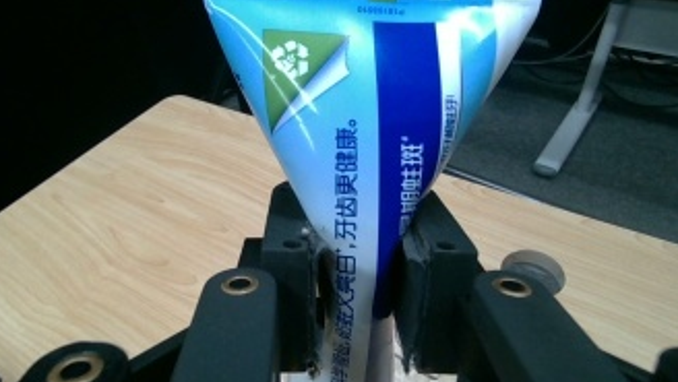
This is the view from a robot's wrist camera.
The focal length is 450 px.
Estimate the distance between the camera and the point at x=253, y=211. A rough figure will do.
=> 471 mm
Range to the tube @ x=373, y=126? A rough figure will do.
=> 75 mm
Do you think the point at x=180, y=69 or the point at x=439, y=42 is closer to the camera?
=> the point at x=439, y=42
